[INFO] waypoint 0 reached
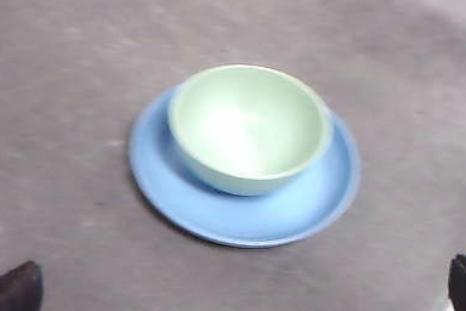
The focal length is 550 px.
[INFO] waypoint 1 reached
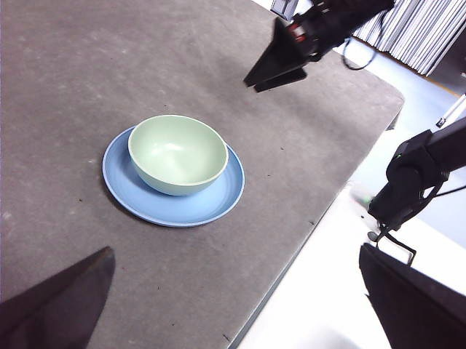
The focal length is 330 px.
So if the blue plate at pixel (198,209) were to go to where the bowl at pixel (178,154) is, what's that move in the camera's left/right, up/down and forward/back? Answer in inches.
left 1.4, up 3.1 and forward 2.0

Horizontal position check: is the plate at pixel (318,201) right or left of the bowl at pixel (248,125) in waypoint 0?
right

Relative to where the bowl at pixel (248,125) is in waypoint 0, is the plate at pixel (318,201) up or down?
down

